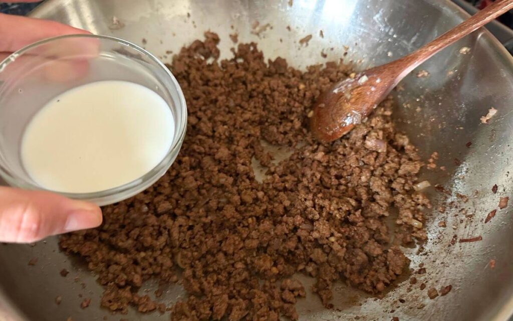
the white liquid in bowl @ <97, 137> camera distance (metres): 0.20
